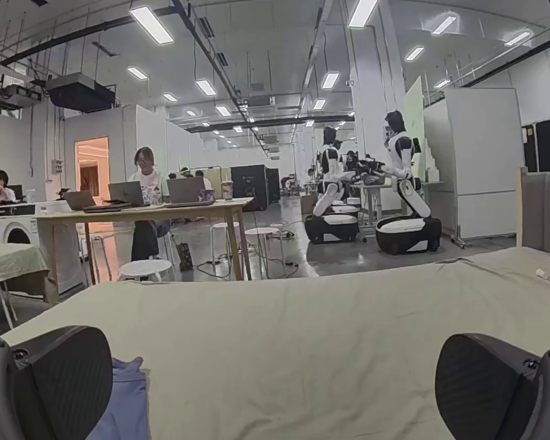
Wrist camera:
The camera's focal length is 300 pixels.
> Please report the distance between the lens and the surface at <268, 431>. Give it in cm. Leave out the unit.
41
> Tell me how much more distant the surface at <154, 279> is than the surface at <284, 358>. Give it in cm. Leave out the unit.
85
> Say how far the surface at <268, 431> is from the surface at <284, 358>. Give it in cm. Leave out the unit.
23
